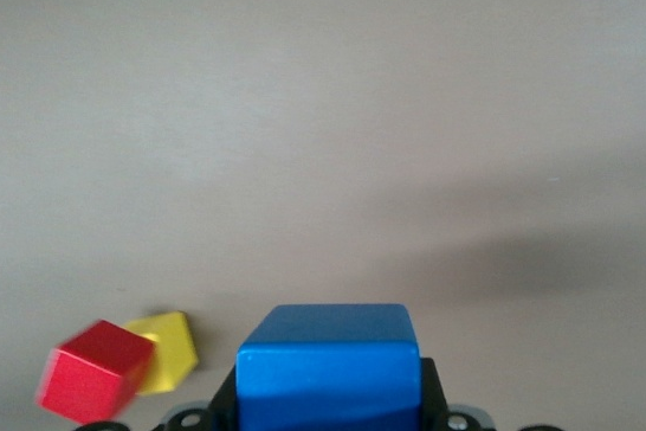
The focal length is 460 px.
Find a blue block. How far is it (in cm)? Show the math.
Location: (328, 380)
Endpoints: (238, 401), (420, 401)
Span in the image = 420 - 238 = 182 px
Physical span ≈ 4.9 cm
Distance from the camera = focal length × physical span / span in the image = 460 × 4.9 / 182 = 12.4 cm
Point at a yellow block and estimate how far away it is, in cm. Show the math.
Location: (166, 329)
Endpoints: (154, 316), (170, 390)
Span in the image = √((170 - 154)² + (390 - 316)²) = 76 px
Physical span ≈ 6.5 cm
Distance from the camera = focal length × physical span / span in the image = 460 × 6.5 / 76 = 39.3 cm
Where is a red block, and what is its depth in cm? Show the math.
Location: (95, 373)
Endpoints: (51, 354), (135, 390)
Span in the image = √((135 - 51)² + (390 - 354)²) = 91 px
Physical span ≈ 6.0 cm
Distance from the camera = focal length × physical span / span in the image = 460 × 6.0 / 91 = 30.3 cm
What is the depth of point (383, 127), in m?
0.366
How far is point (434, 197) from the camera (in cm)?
37.4
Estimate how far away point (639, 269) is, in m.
0.375
